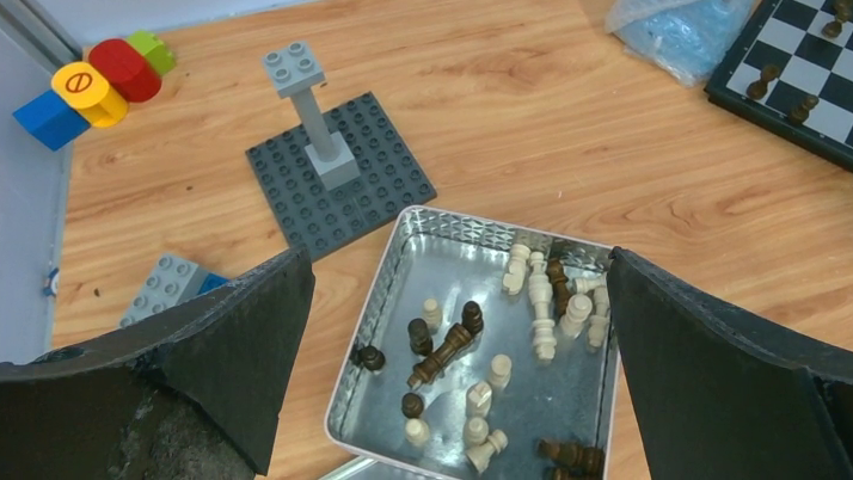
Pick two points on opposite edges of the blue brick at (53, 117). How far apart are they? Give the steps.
Physical size ≈ 3.8 cm
Opposite edges: (35, 137), (65, 104)
Apparent size = √((65 - 35)² + (137 - 104)²) = 45 px
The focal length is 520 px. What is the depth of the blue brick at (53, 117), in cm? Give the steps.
Depth = focal length × physical size / apparent size = 520 × 3.8 / 45 = 43.9 cm
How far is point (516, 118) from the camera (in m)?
0.482
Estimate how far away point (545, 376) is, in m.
0.373
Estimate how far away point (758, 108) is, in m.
0.456
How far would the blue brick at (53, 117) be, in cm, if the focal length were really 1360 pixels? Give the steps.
Depth = focal length × physical size / apparent size = 1360 × 3.8 / 45 = 114.8 cm
